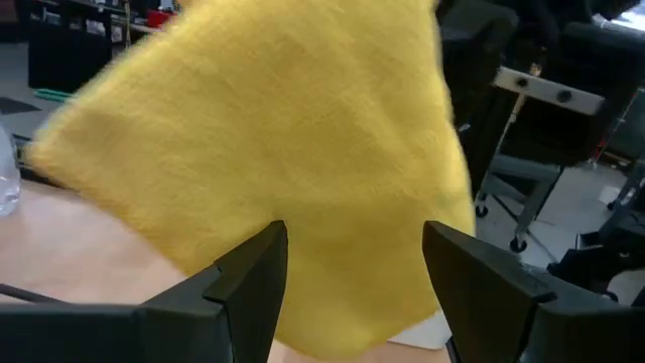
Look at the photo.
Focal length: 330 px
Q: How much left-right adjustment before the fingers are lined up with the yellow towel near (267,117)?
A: Left: 1 inch.
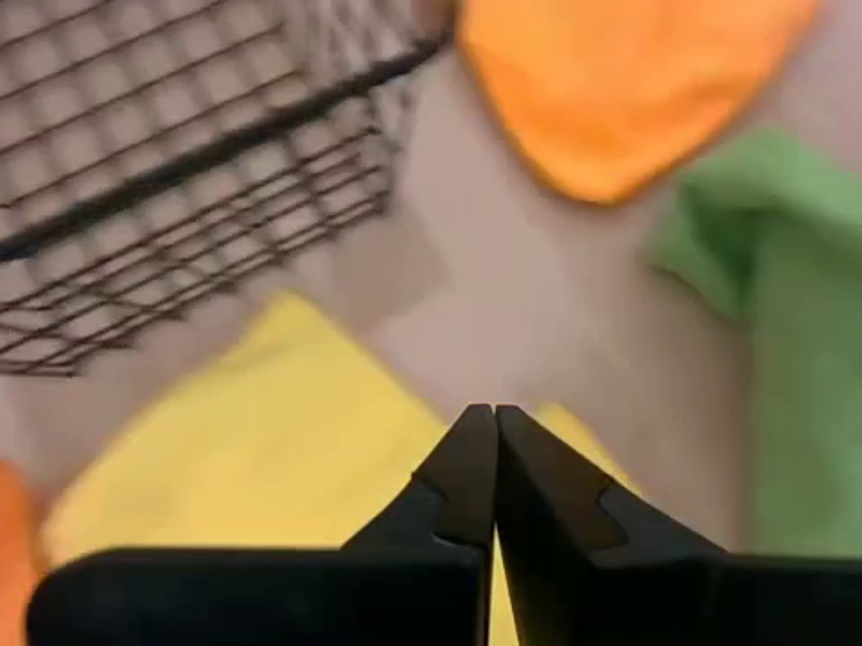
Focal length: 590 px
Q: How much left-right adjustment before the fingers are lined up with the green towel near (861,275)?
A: Right: 5 inches.
